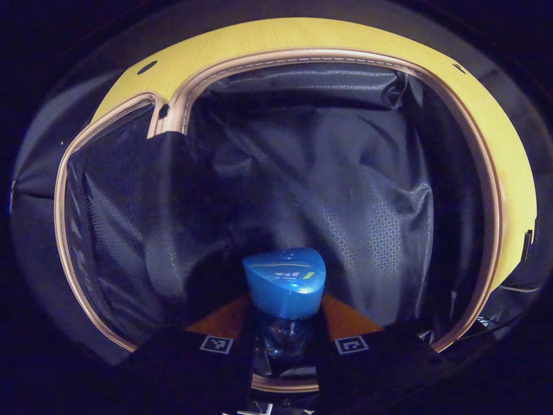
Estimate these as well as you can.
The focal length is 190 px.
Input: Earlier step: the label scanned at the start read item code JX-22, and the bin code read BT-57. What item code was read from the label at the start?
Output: JX-22
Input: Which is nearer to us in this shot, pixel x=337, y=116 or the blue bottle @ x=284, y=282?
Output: the blue bottle @ x=284, y=282
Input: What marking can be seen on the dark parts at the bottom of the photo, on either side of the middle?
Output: Each side has a small black and white square marker, like a printed tag.
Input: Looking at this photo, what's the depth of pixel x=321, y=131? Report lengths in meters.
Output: 0.147 m
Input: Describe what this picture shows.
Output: A gripper holds a shiny blue object that looks like a bottle in front of an open bag or case with a dark lining and a yellow edge.
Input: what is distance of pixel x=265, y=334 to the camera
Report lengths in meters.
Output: 0.088 m
